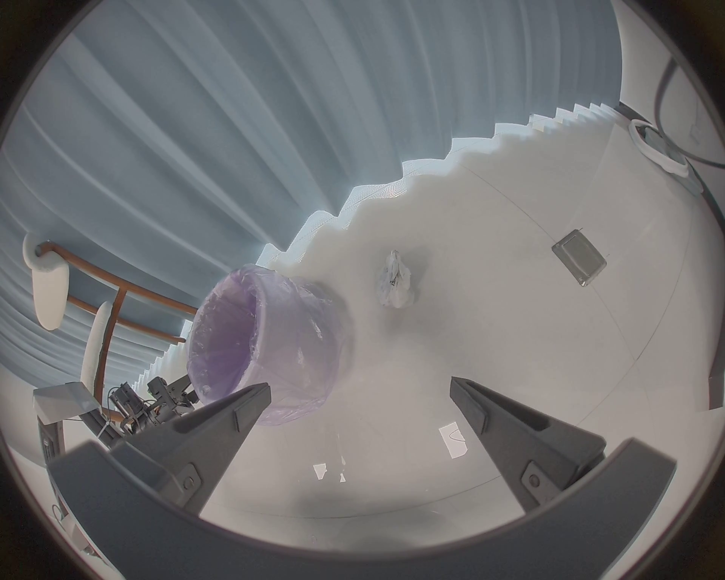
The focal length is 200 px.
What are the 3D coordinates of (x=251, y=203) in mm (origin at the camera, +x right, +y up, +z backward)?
(-304, 241, -468)

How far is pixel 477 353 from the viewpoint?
33.1 cm

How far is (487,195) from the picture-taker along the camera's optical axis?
1.484ft

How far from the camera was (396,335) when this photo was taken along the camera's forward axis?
0.409m

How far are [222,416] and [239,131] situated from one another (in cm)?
59.8

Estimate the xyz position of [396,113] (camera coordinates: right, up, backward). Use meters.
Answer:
(0.096, 0.493, -0.425)

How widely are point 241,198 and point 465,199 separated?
0.607 m

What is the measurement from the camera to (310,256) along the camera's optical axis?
2.018ft

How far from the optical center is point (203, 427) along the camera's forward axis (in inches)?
1.71

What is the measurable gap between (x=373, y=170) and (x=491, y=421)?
2.101 feet

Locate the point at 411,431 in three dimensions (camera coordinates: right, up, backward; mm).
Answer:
(95, -268, -317)

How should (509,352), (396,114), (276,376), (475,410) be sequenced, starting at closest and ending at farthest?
(475,410) → (276,376) → (509,352) → (396,114)

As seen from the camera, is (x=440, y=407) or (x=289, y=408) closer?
(x=289, y=408)

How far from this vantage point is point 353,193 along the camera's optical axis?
2.153ft

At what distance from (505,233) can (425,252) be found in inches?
8.08

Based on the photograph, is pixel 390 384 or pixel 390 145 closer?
pixel 390 384

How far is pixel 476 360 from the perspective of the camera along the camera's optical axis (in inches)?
12.85

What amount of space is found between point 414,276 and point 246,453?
2.243 ft

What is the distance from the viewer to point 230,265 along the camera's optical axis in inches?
23.10

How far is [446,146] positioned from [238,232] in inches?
28.96

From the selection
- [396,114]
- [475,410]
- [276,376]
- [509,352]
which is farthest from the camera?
[396,114]

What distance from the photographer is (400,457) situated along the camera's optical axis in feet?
0.986

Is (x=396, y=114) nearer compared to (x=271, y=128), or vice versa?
(x=271, y=128)
